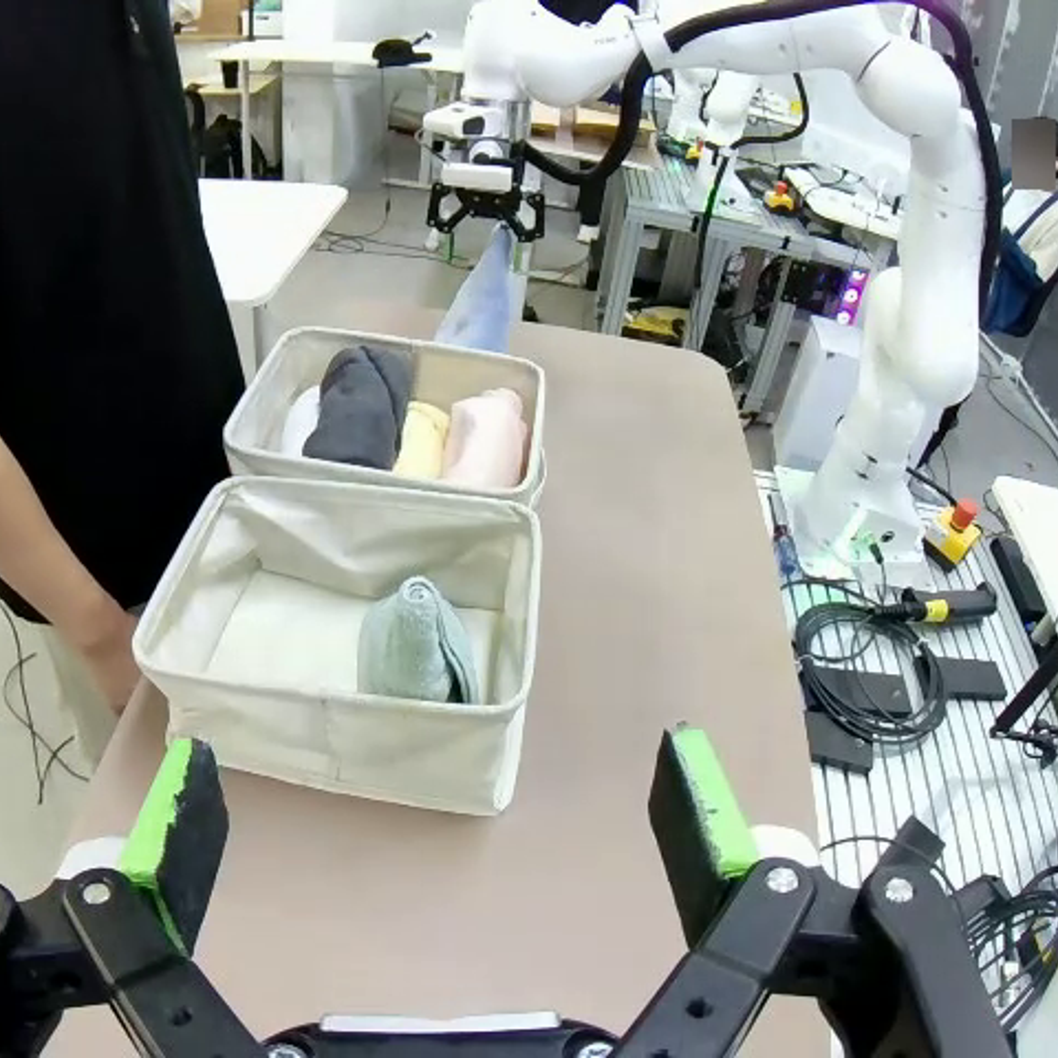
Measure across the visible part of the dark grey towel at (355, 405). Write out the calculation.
Actual size ≈ 8.2 cm
Edge pixels: (321, 398), (403, 416)
Size in pixels = √((403 − 321)² + (416 − 398)²) = 84 px
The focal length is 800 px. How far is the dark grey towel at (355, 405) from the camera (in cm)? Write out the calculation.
Distance from the camera = focal length × actual size ÷ size in pixels = 800 × 8.2 ÷ 84 = 78.1 cm
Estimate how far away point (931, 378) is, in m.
0.804
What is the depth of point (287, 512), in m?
0.690
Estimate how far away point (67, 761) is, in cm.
153.0
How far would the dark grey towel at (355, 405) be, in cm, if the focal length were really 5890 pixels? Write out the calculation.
Distance from the camera = focal length × actual size ÷ size in pixels = 5890 × 8.2 ÷ 84 = 575.0 cm
